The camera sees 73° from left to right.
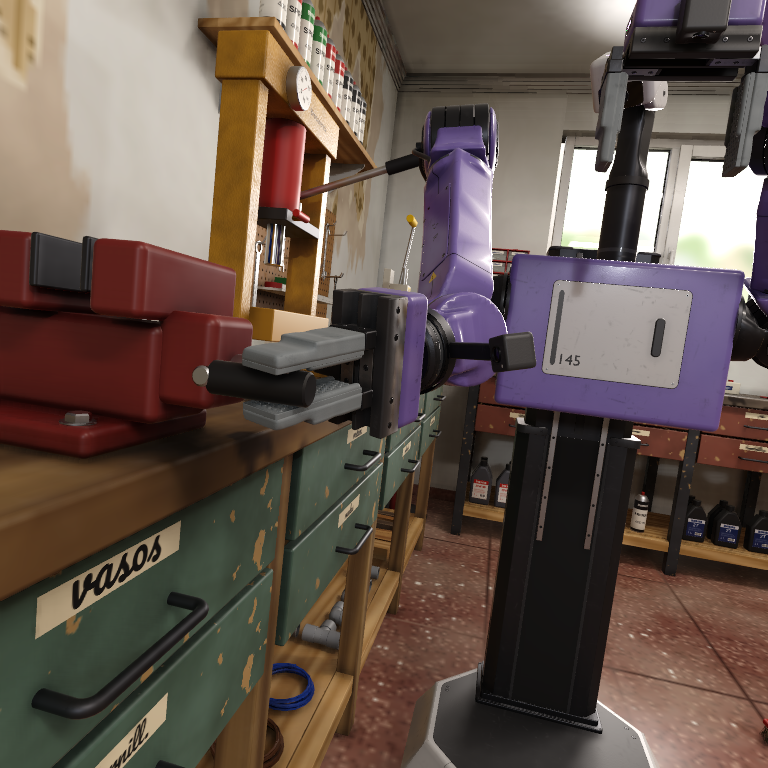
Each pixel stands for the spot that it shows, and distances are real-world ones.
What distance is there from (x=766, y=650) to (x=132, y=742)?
2.285m

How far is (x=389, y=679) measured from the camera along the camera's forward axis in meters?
1.491

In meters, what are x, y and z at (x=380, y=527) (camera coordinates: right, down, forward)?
(-0.015, 0.607, 2.191)

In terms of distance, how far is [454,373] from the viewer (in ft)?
1.326

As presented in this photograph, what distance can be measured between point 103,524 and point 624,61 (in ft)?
1.776

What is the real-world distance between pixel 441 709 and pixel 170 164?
132.8 cm

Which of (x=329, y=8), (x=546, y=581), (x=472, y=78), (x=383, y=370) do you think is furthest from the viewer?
(x=472, y=78)

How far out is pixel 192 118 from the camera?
126.6 centimetres

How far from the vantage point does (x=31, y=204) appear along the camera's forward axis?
0.878 meters

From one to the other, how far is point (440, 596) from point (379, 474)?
1075 millimetres

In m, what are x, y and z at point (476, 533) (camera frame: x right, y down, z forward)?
(0.487, 0.787, 2.727)

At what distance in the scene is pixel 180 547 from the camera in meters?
0.413

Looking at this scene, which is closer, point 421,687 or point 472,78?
point 421,687

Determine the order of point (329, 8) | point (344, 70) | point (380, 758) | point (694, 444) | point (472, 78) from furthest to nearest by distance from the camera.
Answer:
point (472, 78) → point (694, 444) → point (329, 8) → point (344, 70) → point (380, 758)

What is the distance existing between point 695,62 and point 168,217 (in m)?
1.112

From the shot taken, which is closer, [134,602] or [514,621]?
[134,602]

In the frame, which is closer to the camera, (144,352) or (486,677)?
(144,352)

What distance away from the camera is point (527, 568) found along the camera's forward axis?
1.037 m

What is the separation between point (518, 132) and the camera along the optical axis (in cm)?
300.1

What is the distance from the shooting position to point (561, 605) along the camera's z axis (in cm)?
102.9

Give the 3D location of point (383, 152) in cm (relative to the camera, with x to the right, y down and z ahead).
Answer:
(-0.3, -134.2, 300.2)

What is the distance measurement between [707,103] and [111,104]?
303.4cm

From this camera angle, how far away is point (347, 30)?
7.213ft
